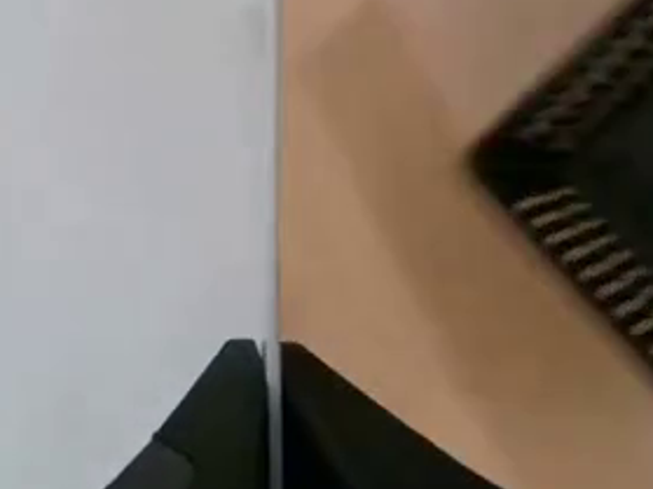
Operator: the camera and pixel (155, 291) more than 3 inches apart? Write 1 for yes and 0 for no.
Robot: 1
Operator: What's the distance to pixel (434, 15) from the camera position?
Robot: I'd estimate 12 inches.
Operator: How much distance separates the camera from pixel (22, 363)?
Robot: Looks like 7 inches.
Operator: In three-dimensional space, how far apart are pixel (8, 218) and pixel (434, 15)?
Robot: Looks like 7 inches.
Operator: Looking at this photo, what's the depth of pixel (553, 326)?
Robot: About 11 inches.
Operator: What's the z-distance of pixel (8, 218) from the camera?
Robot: The depth is 7 inches.
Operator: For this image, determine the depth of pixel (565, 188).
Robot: Roughly 11 inches.
